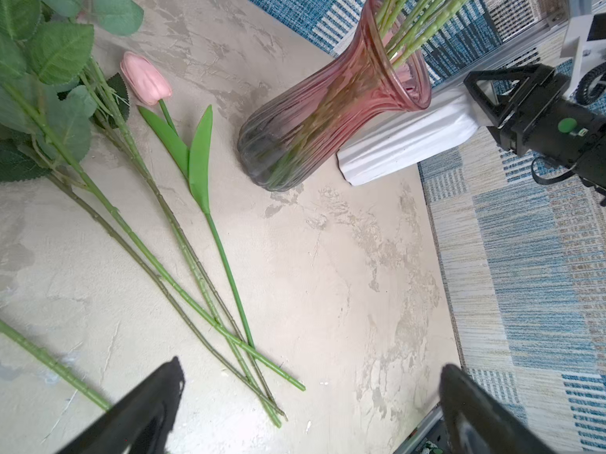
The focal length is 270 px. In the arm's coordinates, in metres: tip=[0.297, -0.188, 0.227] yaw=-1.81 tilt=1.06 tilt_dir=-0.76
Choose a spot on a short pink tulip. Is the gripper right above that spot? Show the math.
Short pink tulip: pixel (148, 82)
Spot straight below the gripper: (156, 359)
Gap right in the picture ≈ -0.066 m
Gap up in the picture ≈ 0.235 m
Picture right, in the arm's axes = (cos(yaw), sin(yaw)) = (cos(-1.81), sin(-1.81)) = (-0.237, -0.972)
Picture up, in the arm's axes = (-sin(yaw), cos(yaw)) = (0.972, -0.237)
Move = gap right · picture right + gap up · picture up = -0.066 · (-0.237, -0.972) + 0.235 · (0.972, -0.237) = (0.244, 0.008) m
New position = tip + move = (0.297, -0.188) + (0.244, 0.008) = (0.541, -0.180) m
Distance to move = √(0.244² + 0.008²) = 0.244 m
Lined up (within 0.02 m)? 0.244 ≥ 0.02, so no
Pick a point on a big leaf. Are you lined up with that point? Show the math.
Big leaf: pixel (58, 48)
Spot straight below the gripper: (156, 359)
Gap right in the picture ≈ -0.121 m
Gap up in the picture ≈ 0.195 m
Picture right, in the arm's axes = (cos(yaw), sin(yaw)) = (cos(-1.81), sin(-1.81)) = (-0.237, -0.972)
Picture up, in the arm's axes = (-sin(yaw), cos(yaw)) = (0.972, -0.237)
Move = gap right · picture right + gap up · picture up = -0.121 · (-0.237, -0.972) + 0.195 · (0.972, -0.237) = (0.218, 0.071) m
New position = tip + move = (0.297, -0.188) + (0.218, 0.071) = (0.515, -0.117) m
Distance to move = √(0.218² + 0.071²) = 0.229 m
Lined up (within 0.02 m)? 0.229 ≥ 0.02, so no
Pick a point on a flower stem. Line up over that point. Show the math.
Flower stem: pixel (48, 360)
Spot straight below the gripper: (156, 359)
Gap right in the picture ≈ -0.073 m
Gap up in the picture ≈ 0.002 m
Picture right, in the arm's axes = (cos(yaw), sin(yaw)) = (cos(-1.81), sin(-1.81)) = (-0.237, -0.972)
Picture up, in the arm's axes = (-sin(yaw), cos(yaw)) = (0.972, -0.237)
Move = gap right · picture right + gap up · picture up = -0.073 · (-0.237, -0.972) + 0.002 · (0.972, -0.237) = (0.019, 0.070) m
New position = tip + move = (0.297, -0.188) + (0.019, 0.070) = (0.316, -0.118) m
Distance to move = √(0.019² + 0.070²) = 0.073 m
Lined up already (within 0.02 m)? 0.073 ≥ 0.02, so no
